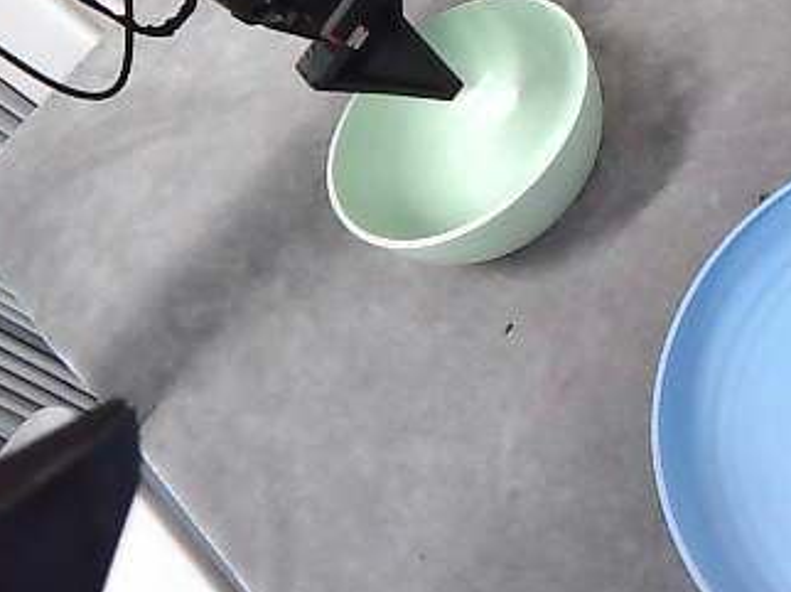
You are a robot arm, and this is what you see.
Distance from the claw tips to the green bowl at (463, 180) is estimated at 41.3cm.
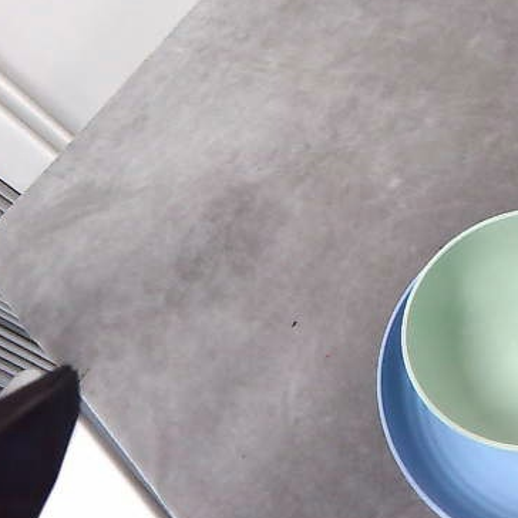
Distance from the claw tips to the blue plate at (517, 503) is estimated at 25.6cm.
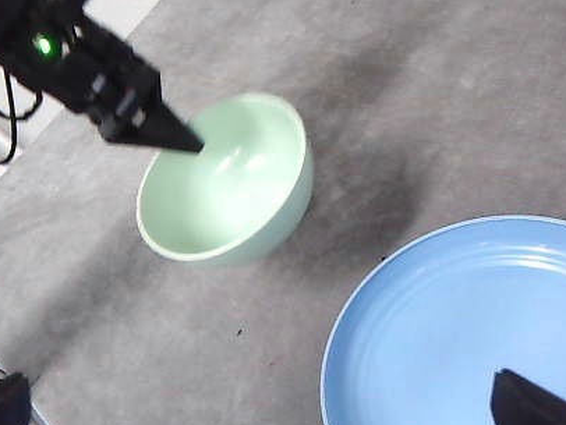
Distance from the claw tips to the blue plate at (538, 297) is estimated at 29.3cm.
